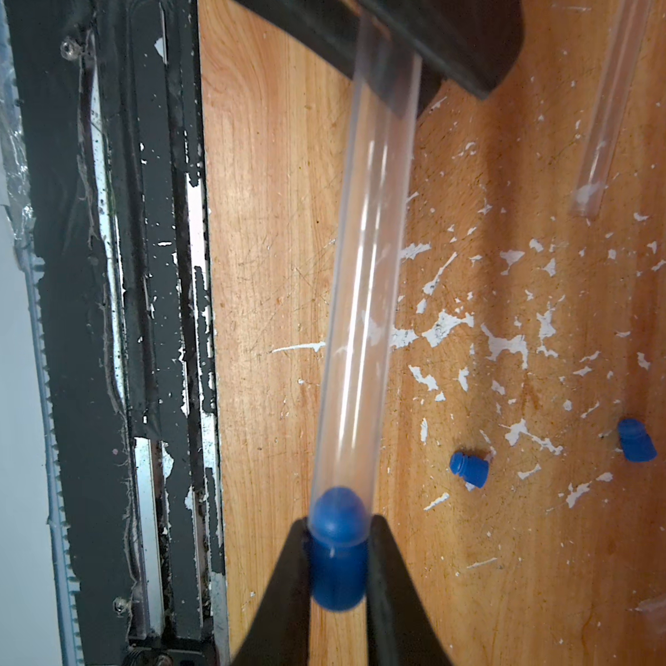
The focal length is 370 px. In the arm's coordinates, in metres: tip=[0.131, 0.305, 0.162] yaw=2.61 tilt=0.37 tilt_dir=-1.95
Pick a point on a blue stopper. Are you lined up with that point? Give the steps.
Blue stopper: at (337, 568)
Going straight down, the gripper lands at: (355, 385)
Gap right in the picture ~ 0.000 m
Gap up in the picture ~ 0.006 m (as if seen from straight overhead; perspective puts the point's pixel below the landing spot)
Picture right, in the arm's axes = (cos(yaw), sin(yaw)) = (cos(2.61), sin(2.61)) = (-0.862, 0.507)
Picture up, in the arm's axes = (-sin(yaw), cos(yaw)) = (-0.507, -0.862)
Move = gap right * picture right + gap up * picture up = 0.000 * (-0.862, 0.507) + 0.006 * (-0.507, -0.862) = (-0.003, -0.005) m
New position = tip + move = (0.131, 0.305) + (-0.003, -0.005) = (0.128, 0.300) m
Length of the move = sqrt((-0.003)**2 + (-0.005)**2) = 0.006 m
Lined up (within 0.02 m)? 0.006 < 0.02, so yes
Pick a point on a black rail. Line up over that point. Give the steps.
Black rail: at (142, 347)
Going straight down, the gripper lands at: (355, 385)
Gap right in the picture ~ -0.145 m
Gap up in the picture ~ 0.022 m
Picture right, in the arm's axes = (cos(yaw), sin(yaw)) = (cos(2.61), sin(2.61)) = (-0.862, 0.507)
Picture up, in the arm's axes = (-sin(yaw), cos(yaw)) = (-0.507, -0.862)
Move = gap right * picture right + gap up * picture up = -0.145 * (-0.862, 0.507) + 0.022 * (-0.507, -0.862) = (0.114, -0.092) m
New position = tip + move = (0.131, 0.305) + (0.114, -0.092) = (0.245, 0.213) m
Length of the move = sqrt(0.114**2 + (-0.092)**2) = 0.146 m
Lined up before moving (within 0.02 m)? 0.146 >= 0.02, so no
